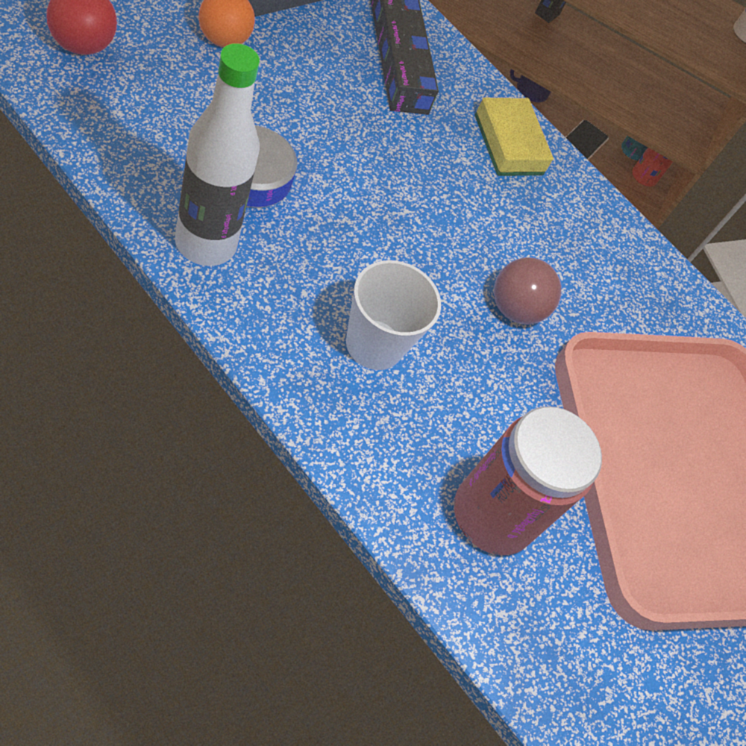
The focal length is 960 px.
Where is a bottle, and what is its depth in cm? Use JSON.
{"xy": [220, 163], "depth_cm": 79.7}
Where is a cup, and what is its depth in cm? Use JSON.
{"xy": [392, 308], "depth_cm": 91.3}
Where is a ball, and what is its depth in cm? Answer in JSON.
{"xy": [527, 290], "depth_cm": 92.6}
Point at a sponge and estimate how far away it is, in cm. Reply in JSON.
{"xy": [513, 136], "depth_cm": 107.3}
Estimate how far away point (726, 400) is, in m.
0.996
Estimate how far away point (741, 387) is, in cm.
101.0
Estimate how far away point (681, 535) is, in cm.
89.8
